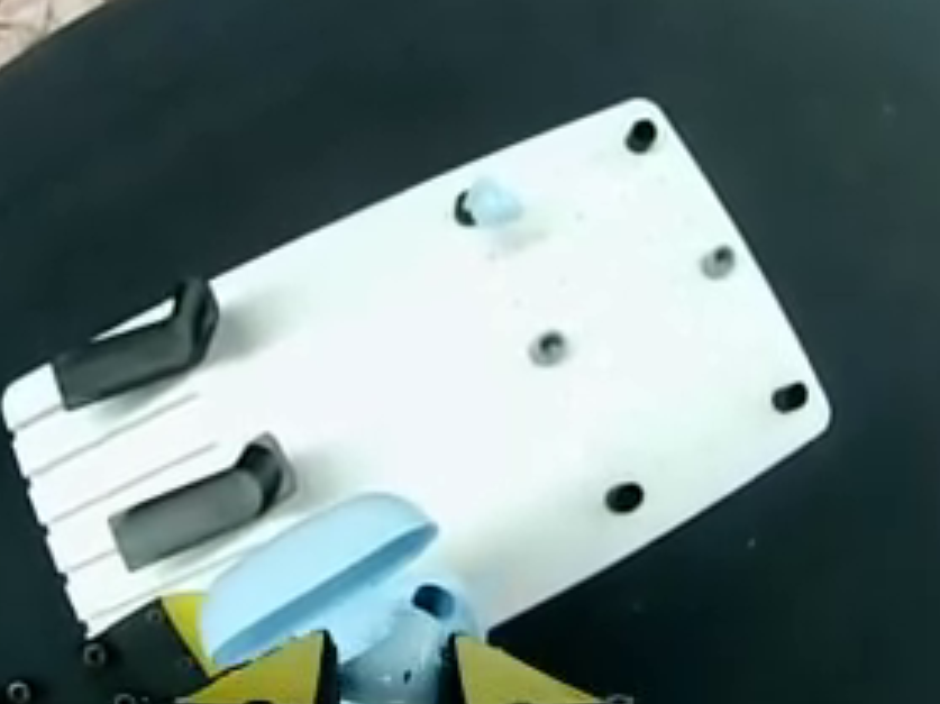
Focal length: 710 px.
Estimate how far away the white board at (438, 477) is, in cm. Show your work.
True span ≈ 15.9 cm
Opposite edges: (316, 233), (509, 619)
Apparent span = sqrt((509 - 316)^2 + (619 - 233)^2) = 432 px
Depth = focal length * true span / apparent span = 710 * 15.9 / 432 = 26.1 cm
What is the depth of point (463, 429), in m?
0.250
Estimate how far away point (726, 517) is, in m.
0.251
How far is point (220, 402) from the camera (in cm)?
25.4
